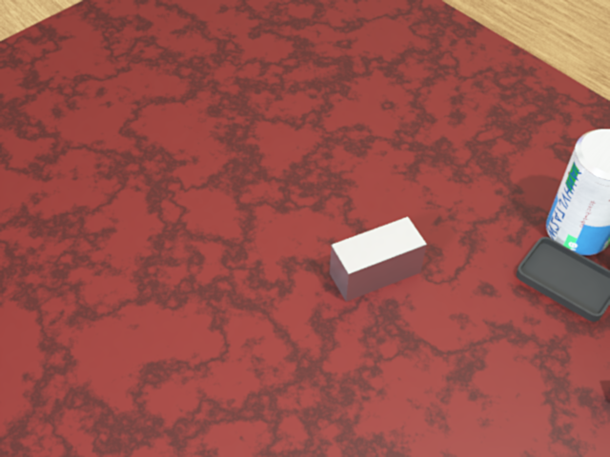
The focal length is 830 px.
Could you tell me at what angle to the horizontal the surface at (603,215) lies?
90 degrees

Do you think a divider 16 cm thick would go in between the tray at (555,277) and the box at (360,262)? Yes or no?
no

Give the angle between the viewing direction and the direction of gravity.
38 degrees

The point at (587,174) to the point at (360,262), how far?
22 cm

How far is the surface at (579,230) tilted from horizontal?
90 degrees

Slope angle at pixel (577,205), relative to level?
90 degrees

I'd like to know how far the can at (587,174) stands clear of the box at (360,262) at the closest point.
14 cm

